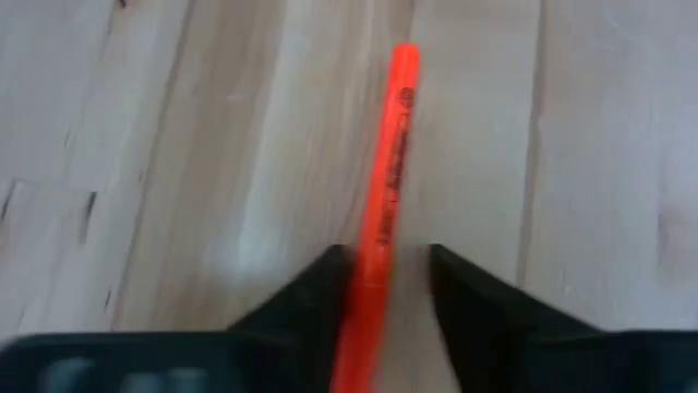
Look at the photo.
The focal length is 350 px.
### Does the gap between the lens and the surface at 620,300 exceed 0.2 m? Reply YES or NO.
NO.

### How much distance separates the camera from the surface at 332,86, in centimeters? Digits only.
9.4

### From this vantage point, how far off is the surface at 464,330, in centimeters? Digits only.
7.9

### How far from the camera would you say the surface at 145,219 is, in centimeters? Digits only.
9.2

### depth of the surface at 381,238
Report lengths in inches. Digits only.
3.4

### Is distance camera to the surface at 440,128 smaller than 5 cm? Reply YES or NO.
NO.

